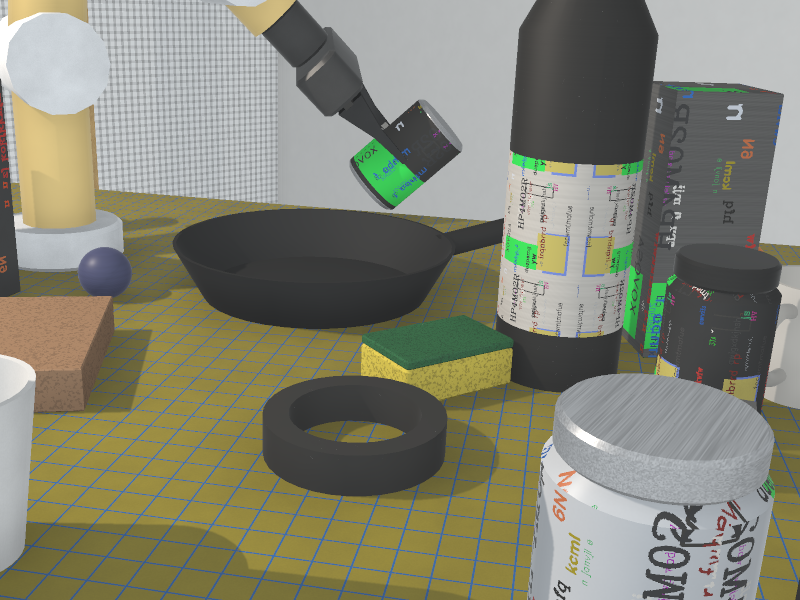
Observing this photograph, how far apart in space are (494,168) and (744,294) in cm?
310.2

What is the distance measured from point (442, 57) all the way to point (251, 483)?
3.36 m

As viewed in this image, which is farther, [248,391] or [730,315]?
[248,391]

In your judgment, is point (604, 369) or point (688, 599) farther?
point (604, 369)

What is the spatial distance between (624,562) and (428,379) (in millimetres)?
322

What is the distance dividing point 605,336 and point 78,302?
0.38 metres

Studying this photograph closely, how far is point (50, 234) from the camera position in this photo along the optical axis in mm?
831

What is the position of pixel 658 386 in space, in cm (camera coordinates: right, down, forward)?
(8.9, 3.0, 32.6)

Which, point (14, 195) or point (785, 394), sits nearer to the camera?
point (785, 394)

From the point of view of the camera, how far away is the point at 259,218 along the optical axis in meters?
0.90

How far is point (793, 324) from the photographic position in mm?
614

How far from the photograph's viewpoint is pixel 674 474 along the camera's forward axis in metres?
0.28

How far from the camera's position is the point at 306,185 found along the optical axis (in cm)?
450.1

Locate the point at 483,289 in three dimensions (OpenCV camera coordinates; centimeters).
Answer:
(7.5, -0.9, 84.5)

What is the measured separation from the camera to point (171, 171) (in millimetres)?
4253

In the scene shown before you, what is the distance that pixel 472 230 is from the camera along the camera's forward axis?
33.57 inches

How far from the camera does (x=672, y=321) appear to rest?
564 millimetres
